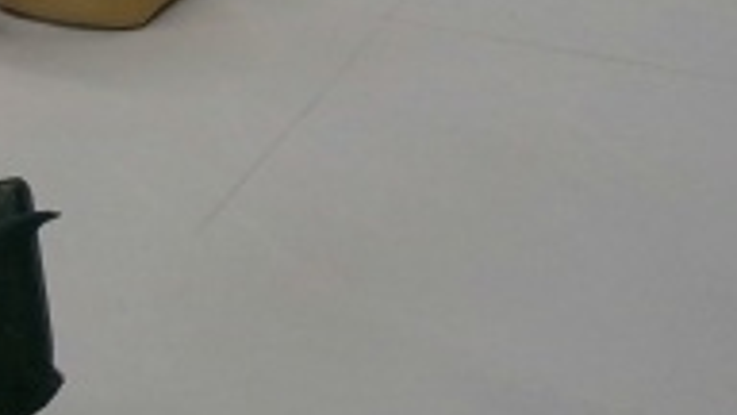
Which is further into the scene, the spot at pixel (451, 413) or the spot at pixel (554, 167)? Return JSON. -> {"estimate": "spot at pixel (554, 167)"}
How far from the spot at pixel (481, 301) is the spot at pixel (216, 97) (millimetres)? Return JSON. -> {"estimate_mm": 118}
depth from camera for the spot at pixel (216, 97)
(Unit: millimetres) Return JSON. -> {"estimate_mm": 267}
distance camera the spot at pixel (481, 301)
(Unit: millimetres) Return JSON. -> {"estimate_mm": 196}
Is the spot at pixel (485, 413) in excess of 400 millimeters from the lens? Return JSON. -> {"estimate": false}
